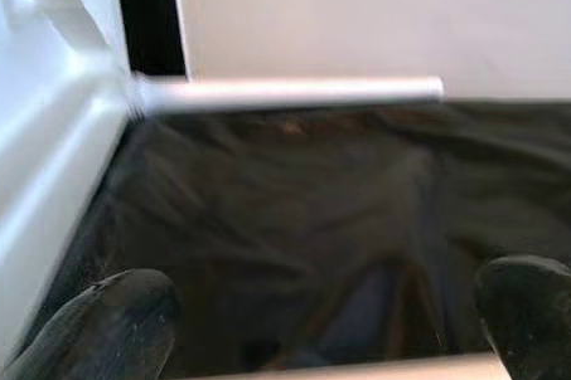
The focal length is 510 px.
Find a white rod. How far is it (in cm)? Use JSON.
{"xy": [158, 95], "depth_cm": 54.7}
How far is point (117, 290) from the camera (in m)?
0.081
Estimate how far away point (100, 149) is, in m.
0.424
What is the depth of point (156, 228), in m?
0.360
